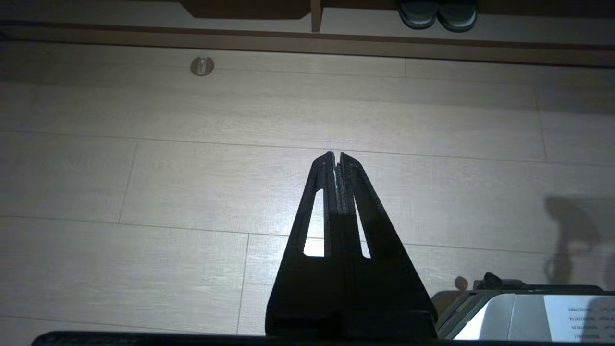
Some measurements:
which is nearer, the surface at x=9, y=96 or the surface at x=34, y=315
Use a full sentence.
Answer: Of the two, the surface at x=9, y=96 and the surface at x=34, y=315, the one nearest the camera is the surface at x=34, y=315.
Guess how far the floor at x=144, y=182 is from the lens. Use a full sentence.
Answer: From the lens, the floor at x=144, y=182 is about 69.8 cm away.
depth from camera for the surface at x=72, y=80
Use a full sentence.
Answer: Looking through the camera, the surface at x=72, y=80 is about 77.5 cm away.
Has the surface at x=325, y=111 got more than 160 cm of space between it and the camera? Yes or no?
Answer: No.
